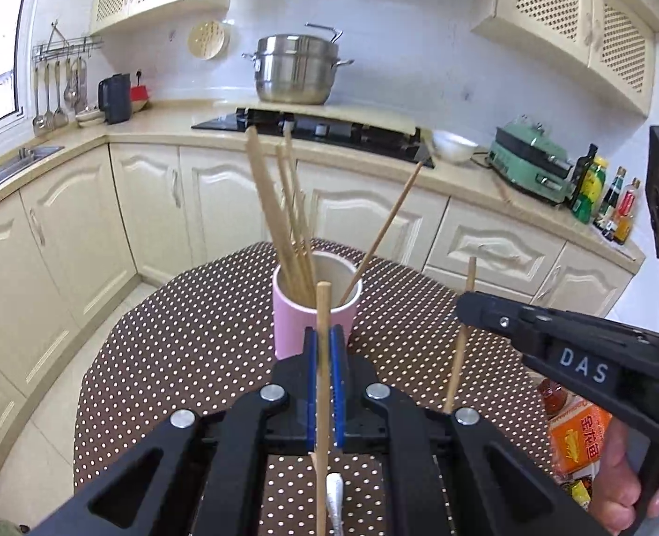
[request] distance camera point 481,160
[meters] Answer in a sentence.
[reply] It's roughly 0.966 m from the lens.
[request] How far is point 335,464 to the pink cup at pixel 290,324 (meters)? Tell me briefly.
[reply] ~0.144 m
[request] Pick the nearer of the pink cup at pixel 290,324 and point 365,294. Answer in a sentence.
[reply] The pink cup at pixel 290,324 is in front.
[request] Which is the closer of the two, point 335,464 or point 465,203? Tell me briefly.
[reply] Looks like point 335,464.
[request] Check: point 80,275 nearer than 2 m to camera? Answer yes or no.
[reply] Yes.
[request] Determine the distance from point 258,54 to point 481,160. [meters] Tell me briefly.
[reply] roughly 0.909 m
